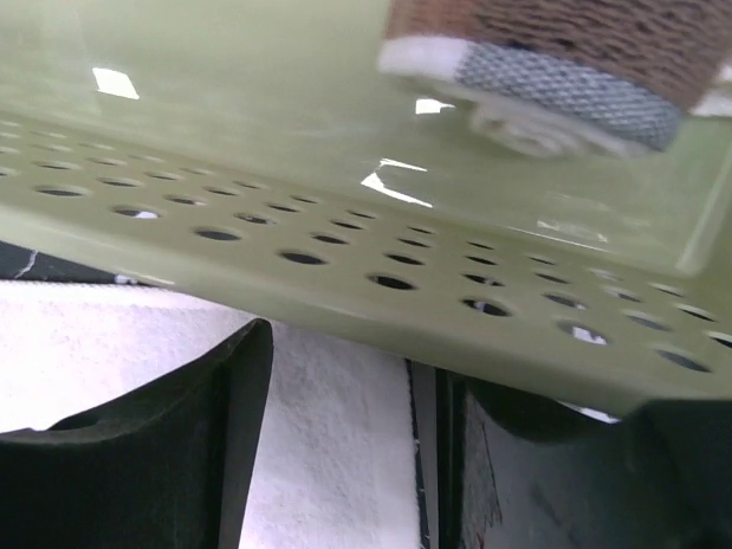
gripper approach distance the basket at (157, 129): 5.0 cm
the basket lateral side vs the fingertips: left
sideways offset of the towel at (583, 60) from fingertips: right by 3.9 cm
